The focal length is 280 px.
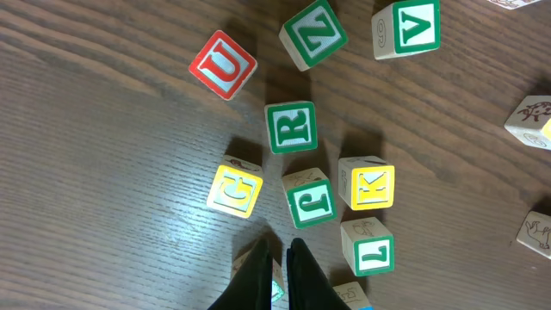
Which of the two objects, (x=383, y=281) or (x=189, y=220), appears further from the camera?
(x=383, y=281)

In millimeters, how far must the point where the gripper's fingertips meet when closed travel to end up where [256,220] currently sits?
126

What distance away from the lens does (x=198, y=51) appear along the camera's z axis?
0.620 feet

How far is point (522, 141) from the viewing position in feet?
0.740

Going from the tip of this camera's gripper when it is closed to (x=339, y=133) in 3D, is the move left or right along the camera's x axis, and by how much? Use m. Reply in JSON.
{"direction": "right", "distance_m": 0.047}

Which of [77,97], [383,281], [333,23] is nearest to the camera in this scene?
[333,23]

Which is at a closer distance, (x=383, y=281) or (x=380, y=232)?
(x=380, y=232)

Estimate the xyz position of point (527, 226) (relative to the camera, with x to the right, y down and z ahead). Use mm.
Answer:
(214, 61, 237)

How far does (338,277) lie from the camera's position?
0.778 feet

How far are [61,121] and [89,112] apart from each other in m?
0.021

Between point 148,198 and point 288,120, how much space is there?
0.121 m

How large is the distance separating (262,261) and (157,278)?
18.5 centimetres

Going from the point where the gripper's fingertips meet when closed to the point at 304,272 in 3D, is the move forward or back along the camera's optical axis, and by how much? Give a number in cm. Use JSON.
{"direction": "back", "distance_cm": 2.4}

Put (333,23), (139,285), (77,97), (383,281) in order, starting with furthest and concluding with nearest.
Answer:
(383,281), (139,285), (77,97), (333,23)

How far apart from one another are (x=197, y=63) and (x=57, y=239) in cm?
17.3

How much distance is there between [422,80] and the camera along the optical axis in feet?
0.680

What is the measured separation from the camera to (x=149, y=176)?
0.669 feet

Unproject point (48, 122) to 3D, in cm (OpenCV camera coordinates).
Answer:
(-15.7, -2.2, 19.0)

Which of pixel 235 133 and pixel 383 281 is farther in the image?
pixel 383 281

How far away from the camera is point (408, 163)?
220 mm

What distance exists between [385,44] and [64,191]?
247 mm

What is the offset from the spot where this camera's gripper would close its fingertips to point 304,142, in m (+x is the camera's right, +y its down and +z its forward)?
(0.018, -0.042, 0.083)

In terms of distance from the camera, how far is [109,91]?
18.9 cm

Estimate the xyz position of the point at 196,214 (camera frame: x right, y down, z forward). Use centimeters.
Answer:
(-6.2, 4.5, 21.4)

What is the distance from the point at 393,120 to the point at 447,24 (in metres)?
0.077

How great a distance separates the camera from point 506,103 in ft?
0.713

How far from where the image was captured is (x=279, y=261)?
0.751 feet
